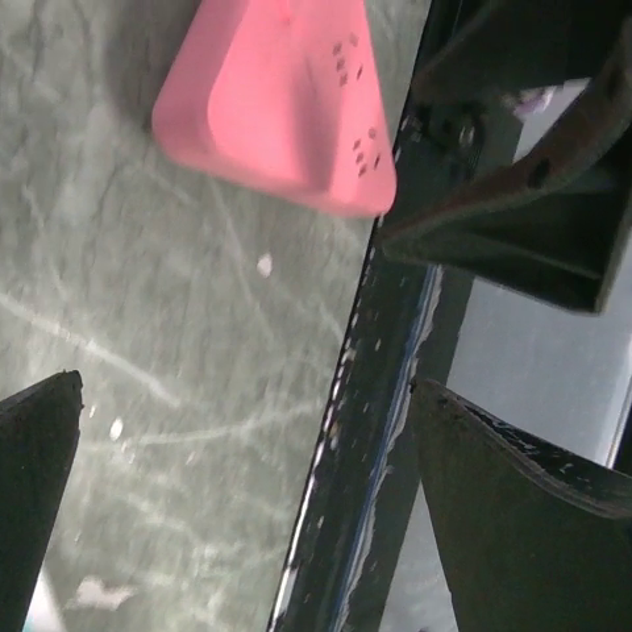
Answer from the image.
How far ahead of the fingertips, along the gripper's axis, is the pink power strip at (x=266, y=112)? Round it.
4 in.
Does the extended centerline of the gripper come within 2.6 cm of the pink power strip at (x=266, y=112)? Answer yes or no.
Yes.
